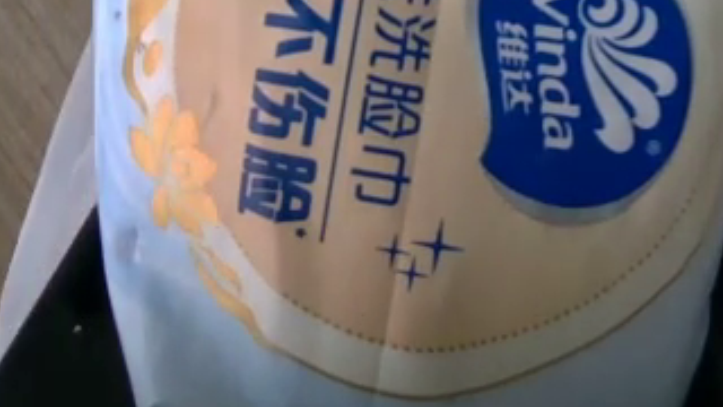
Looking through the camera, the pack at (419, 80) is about 6.4 cm away.
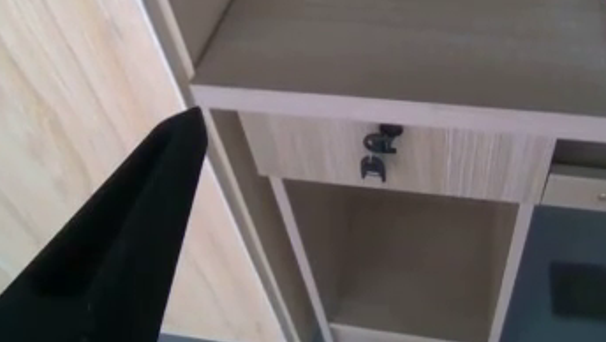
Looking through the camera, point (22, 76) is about 56.1 cm away.
